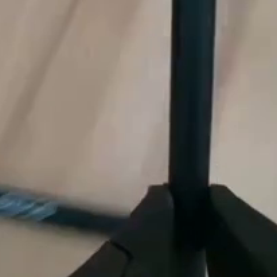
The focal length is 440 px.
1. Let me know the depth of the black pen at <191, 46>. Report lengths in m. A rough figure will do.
approx. 0.10 meters
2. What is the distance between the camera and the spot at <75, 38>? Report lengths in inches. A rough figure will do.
approx. 7 inches
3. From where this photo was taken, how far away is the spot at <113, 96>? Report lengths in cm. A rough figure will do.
approx. 17 centimeters
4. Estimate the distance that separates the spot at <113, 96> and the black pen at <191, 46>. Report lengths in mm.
approx. 77 millimeters
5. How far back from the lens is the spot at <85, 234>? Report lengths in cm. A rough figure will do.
approx. 16 centimeters
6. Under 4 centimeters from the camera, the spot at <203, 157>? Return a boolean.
false
